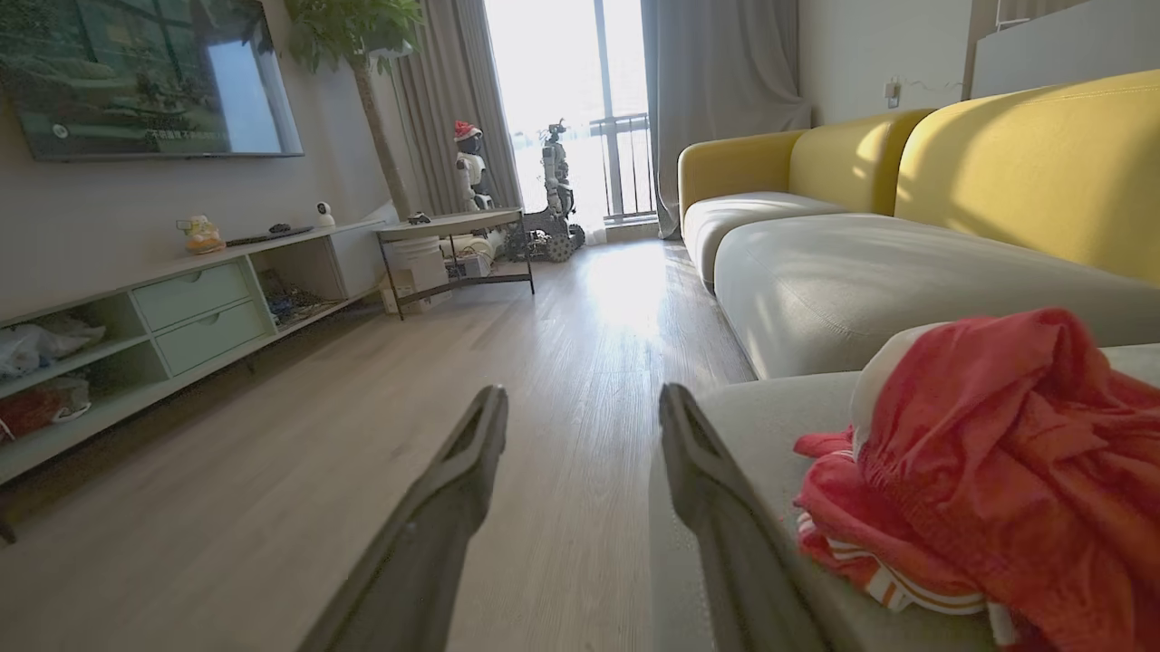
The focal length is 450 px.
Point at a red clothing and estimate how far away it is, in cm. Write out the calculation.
Location: (1009, 455)
Edges: (1002, 318), (1002, 603)
Size in the image = 603 - 318 = 285 px
Real size: about 12.6 cm
Depth = focal length * real size / size in the image = 450 * 12.6 / 285 = 19.9 cm
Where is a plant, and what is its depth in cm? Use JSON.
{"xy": [340, 28], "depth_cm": 252.0}
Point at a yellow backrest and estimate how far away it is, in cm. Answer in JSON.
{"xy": [1029, 173], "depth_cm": 91.4}
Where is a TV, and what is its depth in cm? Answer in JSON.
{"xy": [142, 78], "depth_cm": 161.4}
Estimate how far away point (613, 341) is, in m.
1.642
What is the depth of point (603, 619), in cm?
63.9
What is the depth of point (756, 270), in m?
1.127
